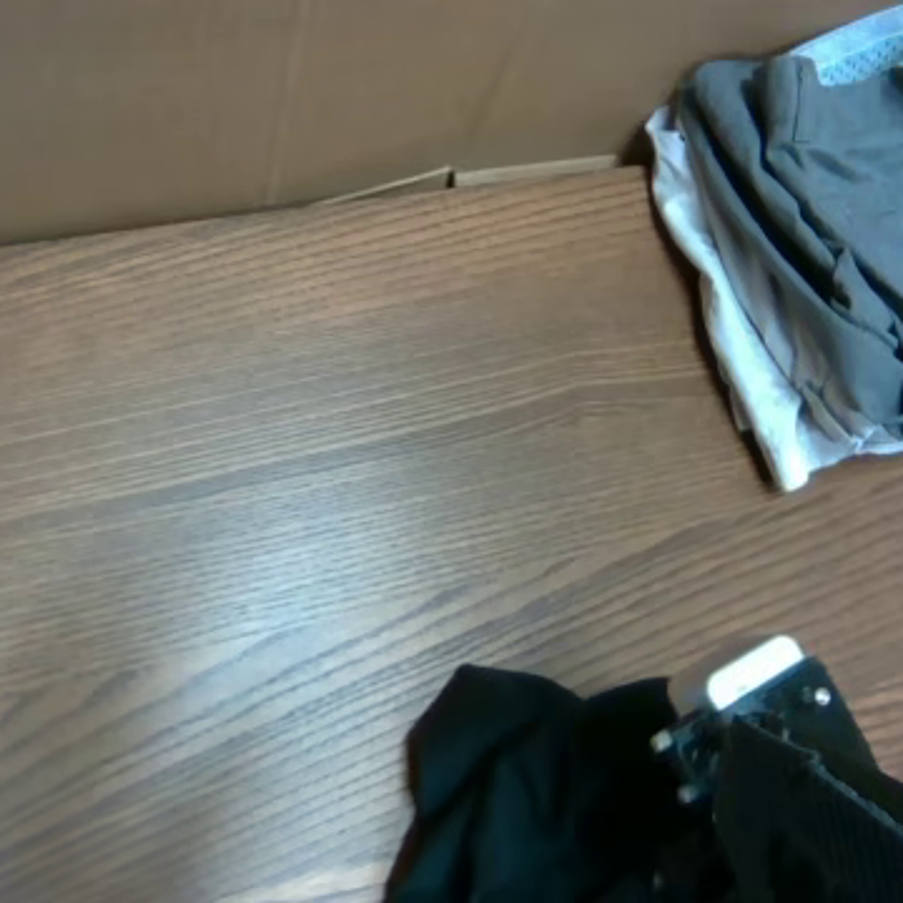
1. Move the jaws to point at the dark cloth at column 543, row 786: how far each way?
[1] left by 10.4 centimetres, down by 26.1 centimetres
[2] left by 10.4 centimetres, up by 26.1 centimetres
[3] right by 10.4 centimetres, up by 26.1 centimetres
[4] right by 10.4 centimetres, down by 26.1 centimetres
4
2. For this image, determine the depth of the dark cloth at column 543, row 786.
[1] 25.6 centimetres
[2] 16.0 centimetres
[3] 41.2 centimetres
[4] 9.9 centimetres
3
